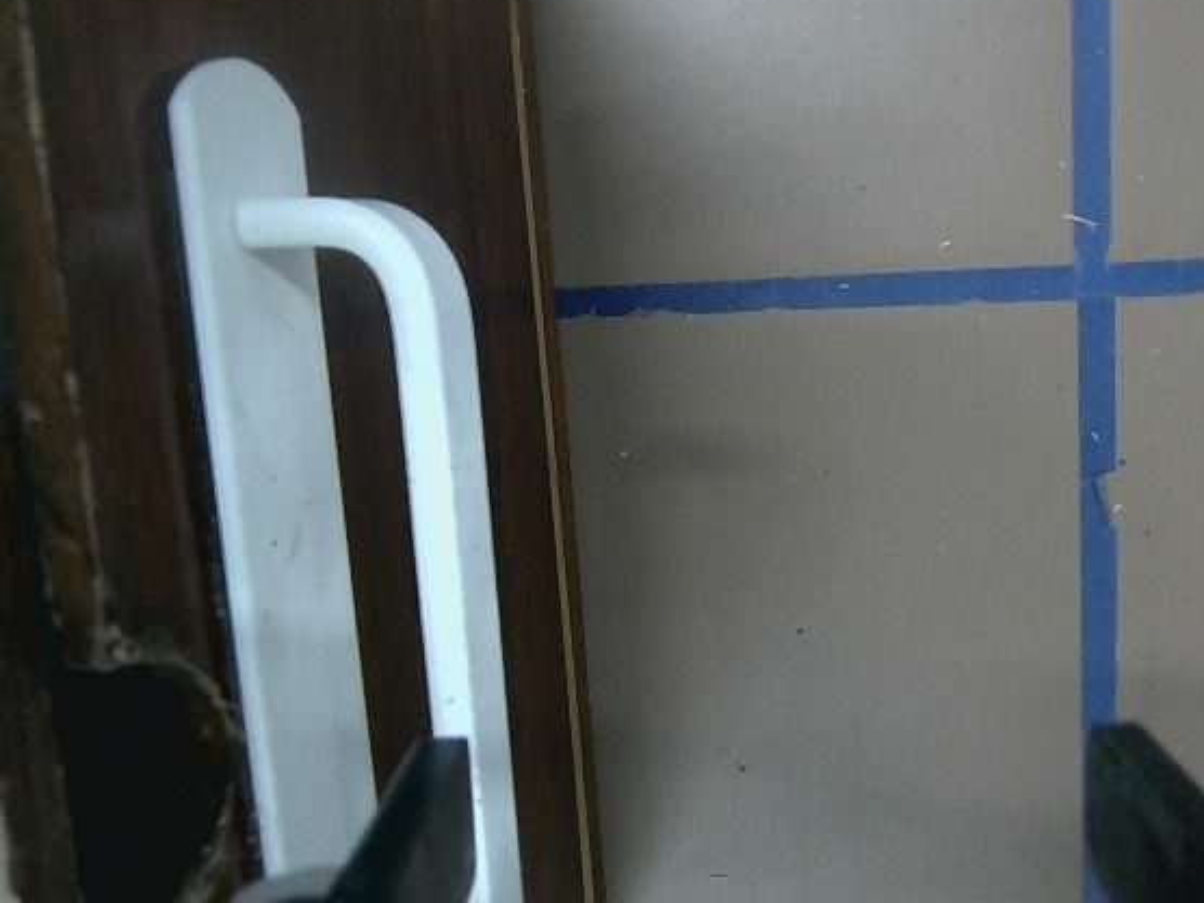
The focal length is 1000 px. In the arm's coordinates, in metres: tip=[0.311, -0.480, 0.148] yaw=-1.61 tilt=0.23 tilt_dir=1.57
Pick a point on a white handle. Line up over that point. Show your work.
White handle: pixel (252, 219)
Where the gripper would land: (850, 526)
Offset right in the picture ≈ -0.075 m
Offset up in the picture ≈ 0.085 m
Picture right, in the arm's axes = (cos(yaw), sin(yaw)) = (cos(-1.61), sin(-1.61)) = (-0.039, -0.999)
Picture up, in the arm's axes = (-sin(yaw), cos(yaw)) = (0.999, -0.039)
Move = offset right × picture right + offset up × picture up = -0.075 × (-0.039, -0.999) + 0.085 × (0.999, -0.039) = (0.088, 0.072) m
Target = tip + move = (0.311, -0.480) + (0.088, 0.072) = (0.399, -0.408) m
Length of the move = √(0.088² + 0.072²) = 0.114 m
Lined up before moving (within 0.02 m)? 0.114 ≥ 0.02, so no
